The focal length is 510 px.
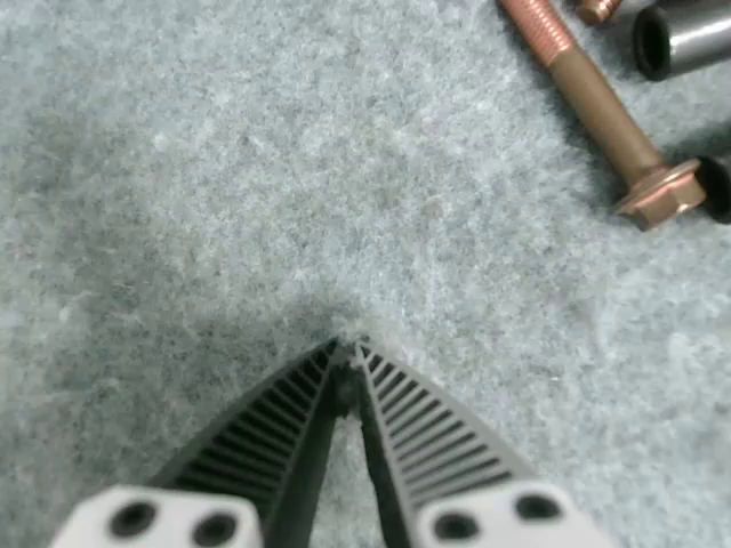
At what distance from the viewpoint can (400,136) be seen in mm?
135

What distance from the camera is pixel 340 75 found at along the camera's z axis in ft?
0.455

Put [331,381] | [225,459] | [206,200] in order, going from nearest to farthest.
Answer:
[225,459] < [331,381] < [206,200]

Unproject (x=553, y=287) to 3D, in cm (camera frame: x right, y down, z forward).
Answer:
(4.7, 0.3, 12.8)

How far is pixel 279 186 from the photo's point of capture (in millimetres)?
138

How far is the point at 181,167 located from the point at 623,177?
11.3cm

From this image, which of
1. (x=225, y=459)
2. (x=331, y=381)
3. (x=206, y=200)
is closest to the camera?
(x=225, y=459)

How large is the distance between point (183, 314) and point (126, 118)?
0.058 meters

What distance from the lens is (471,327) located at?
0.423ft

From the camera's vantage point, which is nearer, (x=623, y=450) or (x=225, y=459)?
(x=225, y=459)

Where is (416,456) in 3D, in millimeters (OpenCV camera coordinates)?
(9, 31, 90)

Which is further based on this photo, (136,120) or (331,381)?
(136,120)

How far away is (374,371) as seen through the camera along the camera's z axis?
0.116 meters

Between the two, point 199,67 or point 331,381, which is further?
point 199,67

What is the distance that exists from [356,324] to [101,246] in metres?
0.074

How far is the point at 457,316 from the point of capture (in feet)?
0.425

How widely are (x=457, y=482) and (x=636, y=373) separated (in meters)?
0.065

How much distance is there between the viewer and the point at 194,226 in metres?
0.139

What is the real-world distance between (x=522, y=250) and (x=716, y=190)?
0.143 feet

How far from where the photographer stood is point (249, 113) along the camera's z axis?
14.0 cm

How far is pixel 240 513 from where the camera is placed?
73 mm

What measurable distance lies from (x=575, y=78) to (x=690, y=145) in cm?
3.4

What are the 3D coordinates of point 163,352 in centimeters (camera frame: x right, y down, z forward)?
(-5.3, 2.0, 13.7)
